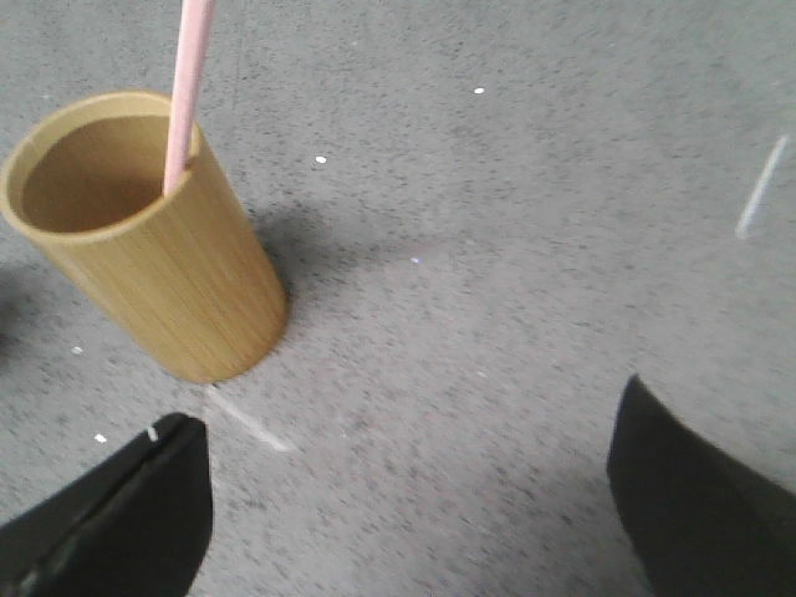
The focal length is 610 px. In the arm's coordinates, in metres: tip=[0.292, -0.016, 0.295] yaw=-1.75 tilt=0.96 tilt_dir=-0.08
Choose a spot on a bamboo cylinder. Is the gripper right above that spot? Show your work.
Bamboo cylinder: pixel (175, 264)
Spot straight below the gripper: (474, 593)
Error right in the image ≈ -0.105 m
Error up in the image ≈ 0.111 m
Image right, in the arm's axes = (cos(yaw), sin(yaw)) = (cos(-1.75), sin(-1.75)) = (-0.178, -0.984)
Image up, in the arm's axes = (-sin(yaw), cos(yaw)) = (0.984, -0.178)
Move = error right × image right + error up × image up = -0.105 × (-0.178, -0.984) + 0.111 × (0.984, -0.178) = (0.128, 0.084) m
Goal = tip + move = (0.292, -0.016) + (0.128, 0.084) = (0.420, 0.068) m
Length of the move = √(0.128² + 0.084²) = 0.153 m
Lined up (within 0.02 m)? 0.153 ≥ 0.02, so no
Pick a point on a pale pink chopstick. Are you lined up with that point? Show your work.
Pale pink chopstick: pixel (189, 65)
Spot straight below the gripper: (474, 593)
Error right in the image ≈ -0.066 m
Error up in the image ≈ 0.126 m
Image right, in the arm's axes = (cos(yaw), sin(yaw)) = (cos(-1.75), sin(-1.75)) = (-0.178, -0.984)
Image up, in the arm's axes = (-sin(yaw), cos(yaw)) = (0.984, -0.178)
Move = error right × image right + error up × image up = -0.066 × (-0.178, -0.984) + 0.126 × (0.984, -0.178) = (0.136, 0.043) m
Goal = tip + move = (0.292, -0.016) + (0.136, 0.043) = (0.428, 0.027) m
Length of the move = √(0.136² + 0.043²) = 0.143 m
Lined up (within 0.02 m)? 0.143 ≥ 0.02, so no
